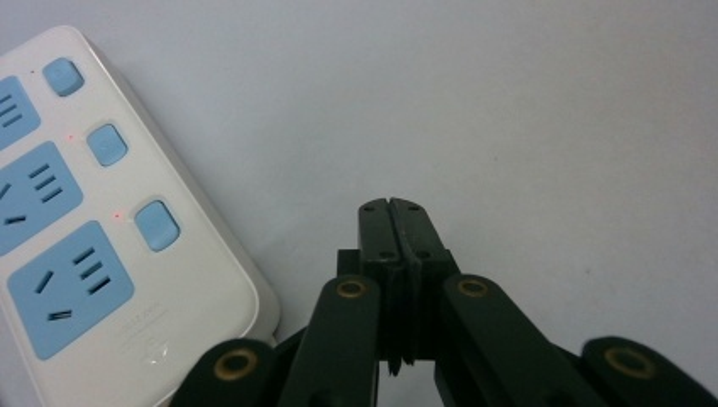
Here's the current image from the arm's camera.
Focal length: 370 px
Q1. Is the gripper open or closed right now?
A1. Closed, fingertips together

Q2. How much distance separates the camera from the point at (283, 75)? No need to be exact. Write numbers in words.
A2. One hundred eighty-two millimetres.

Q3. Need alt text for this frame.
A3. Black robot gripper over a pale surface beside a white and blue power strip.

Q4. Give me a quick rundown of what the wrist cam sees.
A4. A white power strip with blue sockets and blue switches sits at the left, partly cut off by the frame. The black gripper comes in from the bottom with its fingers together. The rest is a plain, light grey surface with nothing else on it.

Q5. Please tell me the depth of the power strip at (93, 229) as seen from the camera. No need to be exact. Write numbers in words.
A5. One hundred twenty-eight millimetres.

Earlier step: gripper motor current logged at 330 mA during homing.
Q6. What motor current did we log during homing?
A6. 330 mA

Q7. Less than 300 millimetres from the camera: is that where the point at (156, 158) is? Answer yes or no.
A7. Yes.

